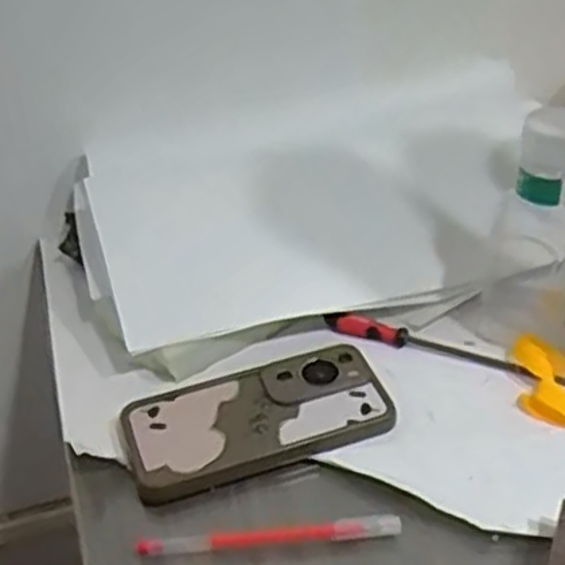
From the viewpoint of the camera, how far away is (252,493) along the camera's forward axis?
0.518m

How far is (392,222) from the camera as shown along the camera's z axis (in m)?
0.770

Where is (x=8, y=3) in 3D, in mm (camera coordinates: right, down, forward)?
(-122, -125, 412)

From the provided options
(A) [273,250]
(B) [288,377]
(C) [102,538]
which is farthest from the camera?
(A) [273,250]

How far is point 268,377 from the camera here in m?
0.574

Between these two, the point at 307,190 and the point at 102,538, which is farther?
the point at 307,190

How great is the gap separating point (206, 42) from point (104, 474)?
276mm

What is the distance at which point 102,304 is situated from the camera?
0.613 meters

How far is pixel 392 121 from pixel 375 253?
11.6cm

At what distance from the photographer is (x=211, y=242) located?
73.2 centimetres

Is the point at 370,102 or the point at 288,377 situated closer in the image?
the point at 288,377

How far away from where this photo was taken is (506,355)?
1.954 ft

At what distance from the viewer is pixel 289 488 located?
517 mm

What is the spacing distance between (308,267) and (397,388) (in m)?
0.234

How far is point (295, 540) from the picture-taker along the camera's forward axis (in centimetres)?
47.8

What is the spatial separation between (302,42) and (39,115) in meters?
0.197

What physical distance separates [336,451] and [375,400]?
0.154 feet

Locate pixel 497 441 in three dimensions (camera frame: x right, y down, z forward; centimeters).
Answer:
(13.1, 9.7, 52.4)

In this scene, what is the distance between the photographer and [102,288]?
0.609 meters

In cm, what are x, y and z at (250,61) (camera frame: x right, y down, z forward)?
(-2.1, -15.1, 61.4)

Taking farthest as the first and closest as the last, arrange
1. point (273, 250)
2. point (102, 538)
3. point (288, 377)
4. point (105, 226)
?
1. point (273, 250)
2. point (105, 226)
3. point (288, 377)
4. point (102, 538)

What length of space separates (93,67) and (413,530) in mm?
321
